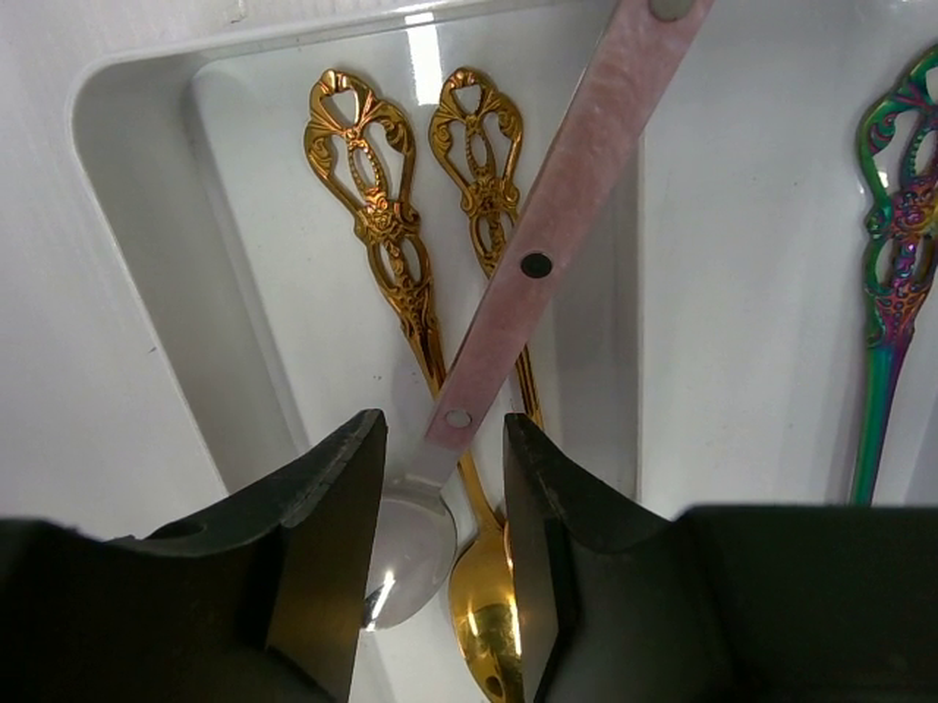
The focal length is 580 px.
[request] Test item: indicate whether the iridescent ornate spoon seen at (897, 249) is located left or right of the gripper.
[reply] right
[request] Am I, at my fingertips, closer than 3.1 cm to the pink-handled silver spoon seen at (572, 176)?
[reply] nope
[request] Tell me how far into the scene the iridescent ornate spoon seen at (897, 249) sits, measured from the camera. (in cm) No need to be exact. Just the number.
[reply] 13
